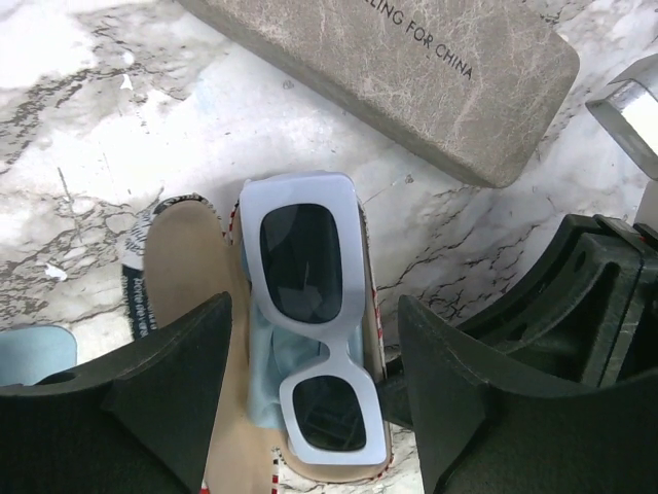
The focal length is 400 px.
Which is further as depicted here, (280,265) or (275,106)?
(275,106)

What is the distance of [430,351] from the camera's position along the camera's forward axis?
0.100 meters

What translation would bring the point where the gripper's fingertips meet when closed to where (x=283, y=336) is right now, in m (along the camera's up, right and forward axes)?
(-0.017, -0.014, 0.023)

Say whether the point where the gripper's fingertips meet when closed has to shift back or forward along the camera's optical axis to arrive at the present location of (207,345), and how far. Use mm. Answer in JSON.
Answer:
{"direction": "back", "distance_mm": 31}

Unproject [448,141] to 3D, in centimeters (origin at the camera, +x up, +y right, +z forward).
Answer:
(4.5, 4.8, 16.5)

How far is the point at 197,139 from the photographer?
6.84 inches

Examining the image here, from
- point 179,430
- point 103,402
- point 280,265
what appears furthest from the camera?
point 280,265

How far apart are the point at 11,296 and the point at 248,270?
4.18 inches

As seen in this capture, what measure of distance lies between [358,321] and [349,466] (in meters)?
0.084

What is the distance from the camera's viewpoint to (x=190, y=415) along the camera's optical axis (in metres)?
0.105

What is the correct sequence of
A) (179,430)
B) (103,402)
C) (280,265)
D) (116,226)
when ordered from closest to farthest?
1. (103,402)
2. (179,430)
3. (280,265)
4. (116,226)

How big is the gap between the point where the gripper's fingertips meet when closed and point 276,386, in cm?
5.5

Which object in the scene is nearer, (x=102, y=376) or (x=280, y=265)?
(x=102, y=376)

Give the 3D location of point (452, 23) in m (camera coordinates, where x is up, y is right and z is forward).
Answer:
(0.087, 0.046, 0.153)

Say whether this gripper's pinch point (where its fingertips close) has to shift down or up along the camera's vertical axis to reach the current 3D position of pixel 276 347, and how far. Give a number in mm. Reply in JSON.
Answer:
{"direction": "down", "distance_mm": 23}

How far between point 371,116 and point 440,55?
0.035 metres

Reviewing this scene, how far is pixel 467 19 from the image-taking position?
15.4cm

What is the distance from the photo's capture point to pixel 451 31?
153mm

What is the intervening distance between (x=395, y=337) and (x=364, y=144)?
105mm

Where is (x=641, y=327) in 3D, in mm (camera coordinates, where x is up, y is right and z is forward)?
(-24, 97, 125)

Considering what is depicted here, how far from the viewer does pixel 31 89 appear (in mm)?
155

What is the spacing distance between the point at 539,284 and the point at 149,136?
6.85 inches

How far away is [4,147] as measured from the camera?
158mm

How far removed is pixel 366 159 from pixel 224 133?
0.218 ft

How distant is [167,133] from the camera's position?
0.170 m

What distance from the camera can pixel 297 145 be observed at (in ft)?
0.605

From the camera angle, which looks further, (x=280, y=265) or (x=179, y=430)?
(x=280, y=265)
